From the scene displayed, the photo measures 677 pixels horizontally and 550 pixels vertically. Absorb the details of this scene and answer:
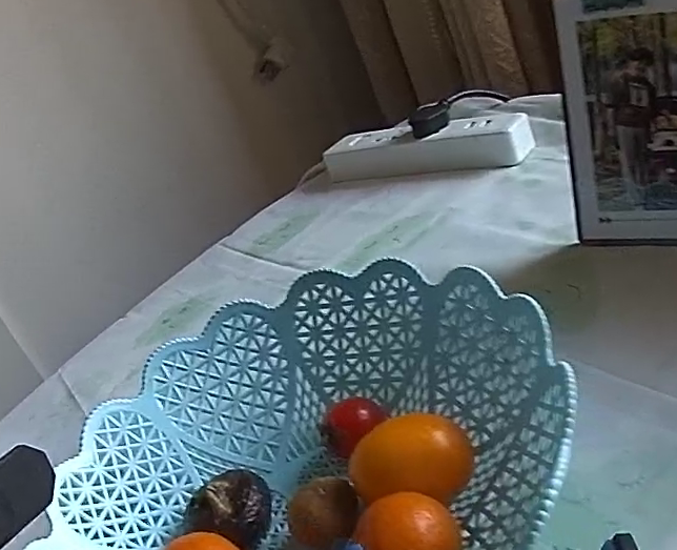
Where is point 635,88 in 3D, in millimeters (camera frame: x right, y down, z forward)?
(147, -102, 300)

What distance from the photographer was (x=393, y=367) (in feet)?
0.91

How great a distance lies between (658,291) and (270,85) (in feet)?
2.28

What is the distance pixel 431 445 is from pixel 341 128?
2.563 feet

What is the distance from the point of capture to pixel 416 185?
0.50m

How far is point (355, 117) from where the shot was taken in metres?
0.95

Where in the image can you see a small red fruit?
[350, 423]

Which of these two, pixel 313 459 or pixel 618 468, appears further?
pixel 313 459

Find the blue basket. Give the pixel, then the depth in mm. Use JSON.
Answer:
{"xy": [238, 378], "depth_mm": 300}

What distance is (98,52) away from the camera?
2.418ft

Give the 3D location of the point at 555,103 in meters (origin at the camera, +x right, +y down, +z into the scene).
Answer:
(0.180, -0.153, 0.525)

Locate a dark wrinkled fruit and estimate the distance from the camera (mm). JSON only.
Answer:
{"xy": [227, 504], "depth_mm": 236}

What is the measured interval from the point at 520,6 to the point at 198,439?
25.51 inches

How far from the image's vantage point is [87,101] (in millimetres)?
742

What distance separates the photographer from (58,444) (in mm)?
392

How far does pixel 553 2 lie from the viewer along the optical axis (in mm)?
312

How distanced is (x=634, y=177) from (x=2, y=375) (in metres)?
0.72

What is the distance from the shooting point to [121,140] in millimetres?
776

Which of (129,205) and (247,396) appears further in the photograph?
(129,205)

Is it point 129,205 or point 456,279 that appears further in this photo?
point 129,205
